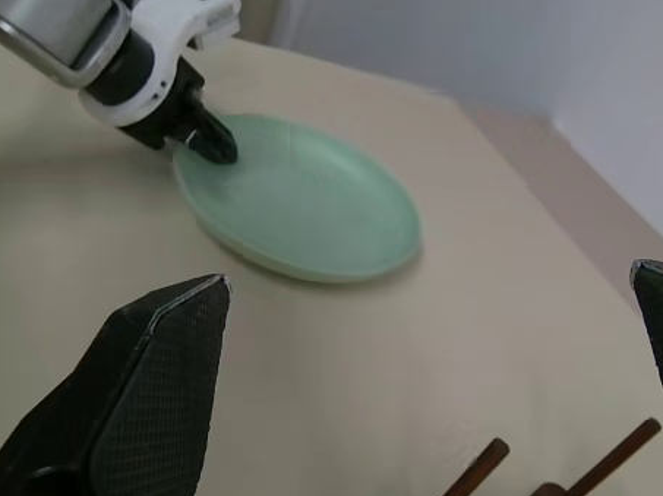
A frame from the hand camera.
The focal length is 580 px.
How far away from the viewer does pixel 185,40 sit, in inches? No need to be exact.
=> 15
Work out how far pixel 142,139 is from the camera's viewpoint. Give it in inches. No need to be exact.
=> 16
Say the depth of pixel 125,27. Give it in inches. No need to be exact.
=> 13
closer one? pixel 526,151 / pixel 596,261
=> pixel 596,261
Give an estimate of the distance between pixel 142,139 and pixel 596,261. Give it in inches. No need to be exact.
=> 17
